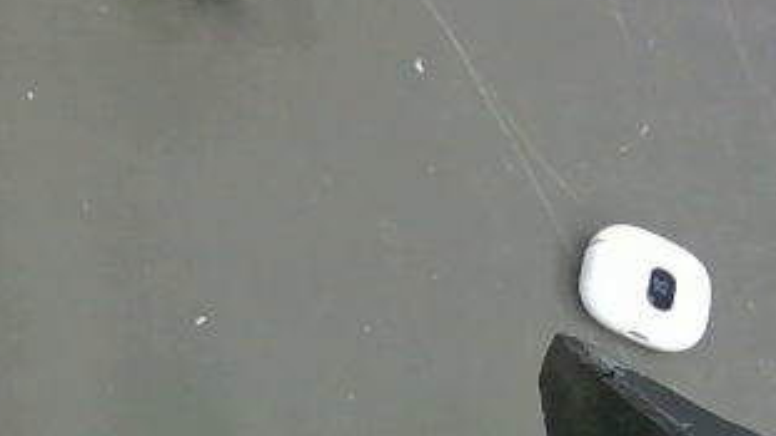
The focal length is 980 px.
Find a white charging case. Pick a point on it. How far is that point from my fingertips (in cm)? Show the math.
Where the fingertips would meet: at (255, 366), depth ≈ 14.9 cm
White charging case: at (645, 287), depth ≈ 37.8 cm
Forward = object depth - fingertip depth = 37.8 - 14.9 = 22.9 cm
Right of the fingertips ≈ 15.3 cm
Down from the fingertips ≈ -0.1 cm
Distance = sqrt(forward^2 + right^2 + down^2) = sqrt(22.9^2 + 15.3^2 + (-0.1)^2) = 27.5 cm
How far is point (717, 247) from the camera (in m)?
0.430
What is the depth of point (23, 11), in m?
0.381
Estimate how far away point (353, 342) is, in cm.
36.0
